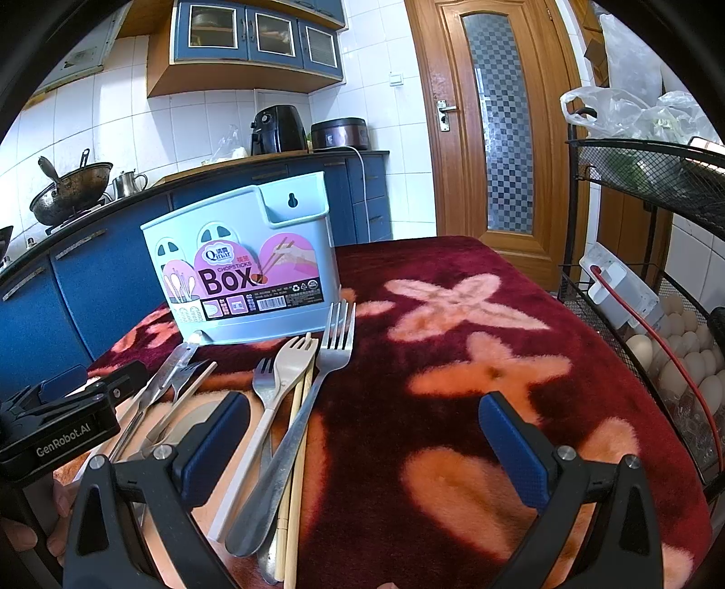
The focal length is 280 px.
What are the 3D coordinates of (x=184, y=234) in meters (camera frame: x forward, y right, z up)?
(0.205, -0.162, 0.073)

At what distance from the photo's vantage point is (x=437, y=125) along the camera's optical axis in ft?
3.854

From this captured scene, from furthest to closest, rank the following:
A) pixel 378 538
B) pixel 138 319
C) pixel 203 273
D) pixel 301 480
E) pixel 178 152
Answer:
pixel 178 152 → pixel 138 319 → pixel 203 273 → pixel 301 480 → pixel 378 538

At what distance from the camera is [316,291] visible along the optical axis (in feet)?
0.801

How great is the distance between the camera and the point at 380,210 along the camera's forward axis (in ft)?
4.976

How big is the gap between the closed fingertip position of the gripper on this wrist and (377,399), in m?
0.036

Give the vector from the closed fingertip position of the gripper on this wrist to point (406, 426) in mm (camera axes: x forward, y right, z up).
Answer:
(11, 22, -24)

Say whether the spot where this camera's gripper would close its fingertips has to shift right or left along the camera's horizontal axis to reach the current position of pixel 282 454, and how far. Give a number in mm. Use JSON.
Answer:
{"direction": "left", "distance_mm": 44}

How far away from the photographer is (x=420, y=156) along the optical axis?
1.358 metres

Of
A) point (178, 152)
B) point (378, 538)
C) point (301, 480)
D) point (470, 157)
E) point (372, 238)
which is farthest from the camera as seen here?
point (372, 238)

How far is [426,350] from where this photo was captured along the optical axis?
200mm

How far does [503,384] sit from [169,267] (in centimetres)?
29.7

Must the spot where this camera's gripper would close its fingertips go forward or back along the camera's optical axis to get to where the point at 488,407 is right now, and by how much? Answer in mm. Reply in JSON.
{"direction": "back", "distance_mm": 29}

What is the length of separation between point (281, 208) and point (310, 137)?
1503 mm

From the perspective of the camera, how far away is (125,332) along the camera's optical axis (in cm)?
53.4

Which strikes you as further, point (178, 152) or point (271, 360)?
point (178, 152)

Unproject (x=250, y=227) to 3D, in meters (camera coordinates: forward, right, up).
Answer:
(0.208, -0.094, 0.073)

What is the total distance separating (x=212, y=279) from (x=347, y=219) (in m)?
1.142

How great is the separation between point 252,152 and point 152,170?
48.4 cm

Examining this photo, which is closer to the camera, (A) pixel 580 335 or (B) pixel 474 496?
(B) pixel 474 496

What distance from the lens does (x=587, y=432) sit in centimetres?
10.6

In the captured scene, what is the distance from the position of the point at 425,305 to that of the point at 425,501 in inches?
7.65

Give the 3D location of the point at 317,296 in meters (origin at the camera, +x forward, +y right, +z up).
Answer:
(0.246, -0.042, 0.017)

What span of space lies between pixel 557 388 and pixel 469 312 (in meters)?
0.119

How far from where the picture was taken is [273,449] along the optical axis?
0.449 feet

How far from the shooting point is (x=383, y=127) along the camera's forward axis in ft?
4.479

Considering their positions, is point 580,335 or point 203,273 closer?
point 580,335
